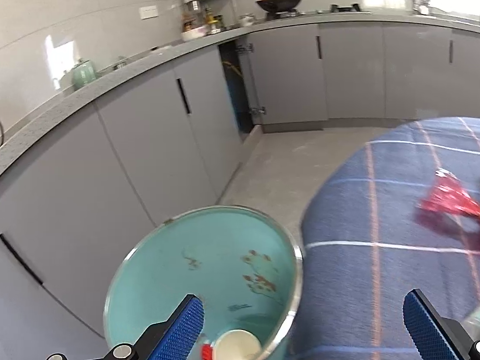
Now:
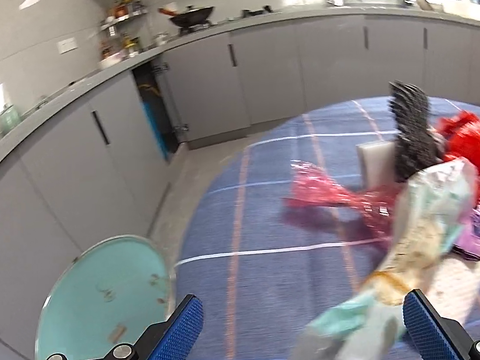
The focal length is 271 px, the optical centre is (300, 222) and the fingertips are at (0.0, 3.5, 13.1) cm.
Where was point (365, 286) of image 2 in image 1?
out of view
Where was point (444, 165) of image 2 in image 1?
out of view
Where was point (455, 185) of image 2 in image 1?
out of view
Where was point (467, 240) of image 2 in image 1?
out of view
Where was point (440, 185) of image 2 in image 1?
out of view
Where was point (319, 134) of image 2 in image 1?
[435, 145]
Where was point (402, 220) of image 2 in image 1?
out of view
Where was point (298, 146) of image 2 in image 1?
[418, 152]
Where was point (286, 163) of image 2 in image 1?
[410, 166]
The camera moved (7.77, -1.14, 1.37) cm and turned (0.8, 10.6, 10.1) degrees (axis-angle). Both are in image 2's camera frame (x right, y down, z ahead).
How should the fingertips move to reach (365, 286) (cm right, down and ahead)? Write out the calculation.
Match in image 1: out of view, so can't triangulate
Depth ≈ 13.4 cm
Right of the camera ≈ 3.3 cm
Down from the camera ≈ 3.3 cm
Offset = (right, down, depth) - fingertips = (3.3, 3.3, 13.4) - (0.0, 3.5, 13.1) = (3.3, -0.2, 0.3) cm
Between the fingers? maybe
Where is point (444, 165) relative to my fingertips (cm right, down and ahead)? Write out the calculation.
Match in image 1: out of view, so can't triangulate
Depth ≈ 15.4 cm
Right of the camera ≈ 9.3 cm
Down from the camera ≈ -3.7 cm
Offset = (right, down, depth) - fingertips = (9.3, -3.7, 15.4) - (0.0, 3.5, 13.1) = (9.3, -7.2, 2.3) cm
Between the fingers? no
